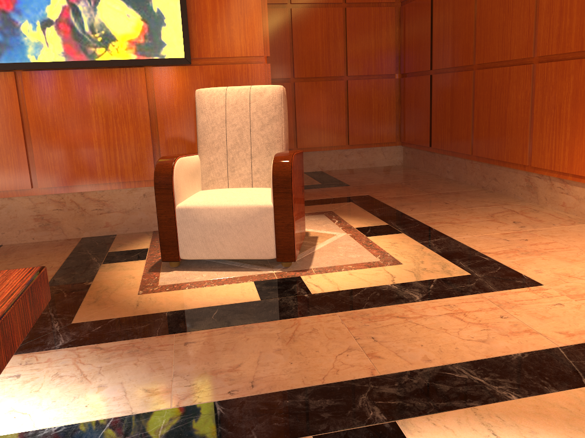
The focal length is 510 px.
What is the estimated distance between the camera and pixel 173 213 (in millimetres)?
2675

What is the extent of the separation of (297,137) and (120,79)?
2.80 metres

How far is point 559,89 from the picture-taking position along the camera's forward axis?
11.4 feet

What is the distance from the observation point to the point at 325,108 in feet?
19.2

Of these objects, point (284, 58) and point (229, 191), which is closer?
point (229, 191)

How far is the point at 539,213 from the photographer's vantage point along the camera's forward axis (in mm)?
3579

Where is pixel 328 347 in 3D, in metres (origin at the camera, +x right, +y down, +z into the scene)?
(0.13, 0.54, 1.82)

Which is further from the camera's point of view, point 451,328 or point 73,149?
point 73,149

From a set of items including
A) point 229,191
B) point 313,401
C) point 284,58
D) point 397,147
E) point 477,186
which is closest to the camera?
point 313,401

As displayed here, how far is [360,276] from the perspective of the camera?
250 cm

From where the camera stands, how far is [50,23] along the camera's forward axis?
3.12m

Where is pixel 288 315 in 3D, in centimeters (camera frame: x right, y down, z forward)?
(-2, 48, 210)

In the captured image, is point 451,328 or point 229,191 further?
point 229,191

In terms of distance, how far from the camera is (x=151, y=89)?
3.39 meters

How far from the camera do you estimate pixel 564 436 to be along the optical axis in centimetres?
131

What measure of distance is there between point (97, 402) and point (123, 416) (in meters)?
0.13

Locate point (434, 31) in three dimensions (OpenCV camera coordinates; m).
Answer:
(1.43, -1.69, 5.09)

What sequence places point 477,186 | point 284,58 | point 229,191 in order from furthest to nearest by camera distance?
point 284,58, point 477,186, point 229,191

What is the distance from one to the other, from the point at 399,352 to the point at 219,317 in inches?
30.0

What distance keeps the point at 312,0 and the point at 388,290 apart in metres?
4.21

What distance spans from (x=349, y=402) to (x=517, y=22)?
11.1ft

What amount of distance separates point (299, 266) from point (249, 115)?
93 centimetres

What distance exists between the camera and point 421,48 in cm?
540
